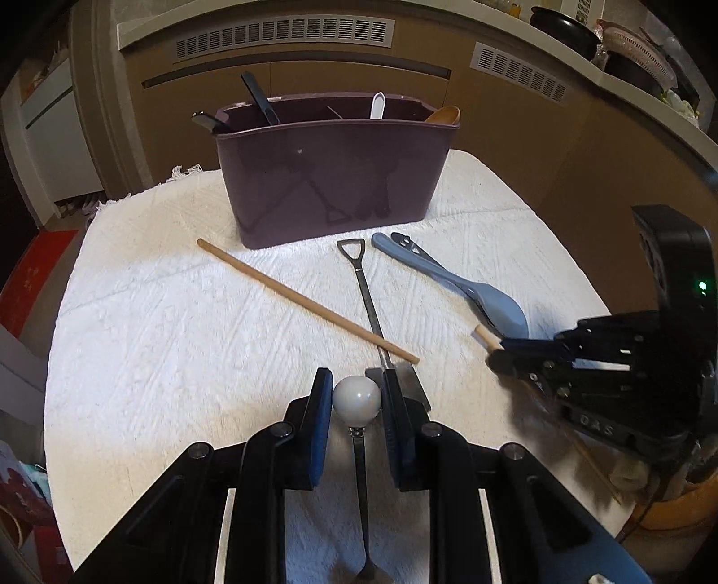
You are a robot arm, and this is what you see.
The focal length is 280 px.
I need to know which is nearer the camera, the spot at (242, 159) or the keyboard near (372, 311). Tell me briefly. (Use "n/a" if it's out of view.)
n/a

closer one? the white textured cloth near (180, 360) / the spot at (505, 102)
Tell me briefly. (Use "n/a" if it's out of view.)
The white textured cloth near (180, 360), I think.

